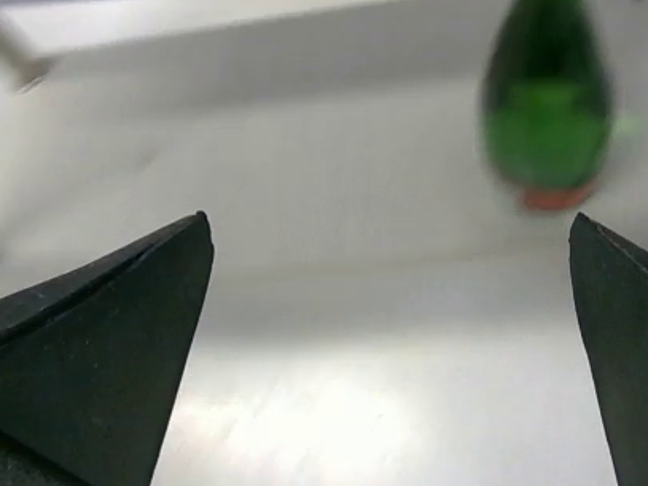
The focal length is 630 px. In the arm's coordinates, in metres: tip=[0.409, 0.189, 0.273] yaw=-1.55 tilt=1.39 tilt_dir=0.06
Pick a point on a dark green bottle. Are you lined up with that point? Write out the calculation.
Dark green bottle: pixel (546, 99)
Going straight down, the gripper lands at: (482, 397)
Error right in the picture ~ 0.046 m
Error up in the picture ~ 0.095 m
Picture right, in the arm's axes = (cos(yaw), sin(yaw)) = (cos(-1.55), sin(-1.55)) = (0.021, -1.000)
Picture up, in the arm's axes = (-sin(yaw), cos(yaw)) = (1.000, 0.021)
Move = error right * picture right + error up * picture up = 0.046 * (0.021, -1.000) + 0.095 * (1.000, 0.021) = (0.096, -0.044) m
Goal = tip + move = (0.409, 0.189) + (0.096, -0.044) = (0.505, 0.145) m
Length of the move = sqrt(0.096**2 + (-0.044)**2) = 0.106 m
Lined up (within 0.02 m)? 0.106 >= 0.02, so no
